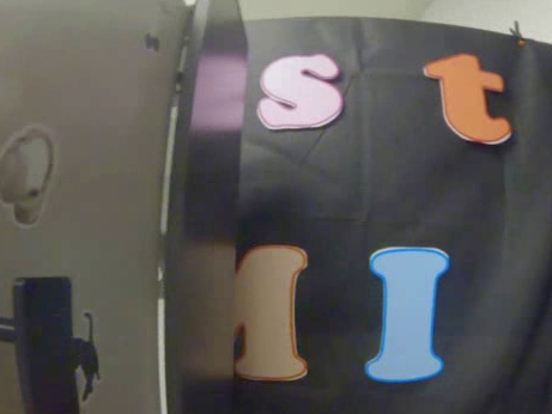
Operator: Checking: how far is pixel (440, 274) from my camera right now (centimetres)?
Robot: 70.3 cm
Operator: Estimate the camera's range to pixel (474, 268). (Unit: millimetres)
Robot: 697 mm
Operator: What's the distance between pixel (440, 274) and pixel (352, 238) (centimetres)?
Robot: 19.5 cm
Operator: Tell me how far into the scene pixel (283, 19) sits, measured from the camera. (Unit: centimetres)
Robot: 89.4 cm
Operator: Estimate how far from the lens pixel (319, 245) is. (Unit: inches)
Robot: 29.5 in
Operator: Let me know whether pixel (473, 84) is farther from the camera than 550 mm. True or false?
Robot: true
